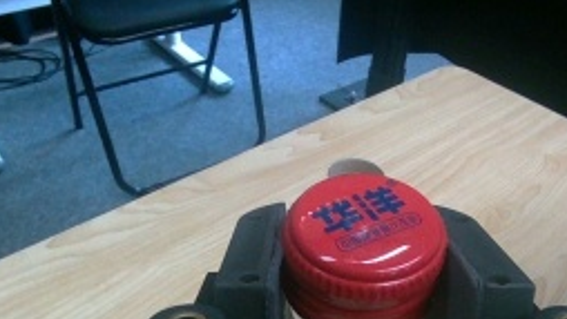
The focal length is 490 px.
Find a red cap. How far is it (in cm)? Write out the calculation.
Position in the image: (362, 230)
Endpoints: (282, 229), (435, 280)
Apparent span = sqrt((435 - 282)^2 + (280 - 229)^2) = 161 px
Actual span: about 2.9 cm
Distance from the camera = focal length * actual span / apparent span = 490 * 2.9 / 161 = 8.8 cm
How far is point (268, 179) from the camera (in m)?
0.410
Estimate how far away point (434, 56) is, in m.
1.759
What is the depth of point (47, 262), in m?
0.336
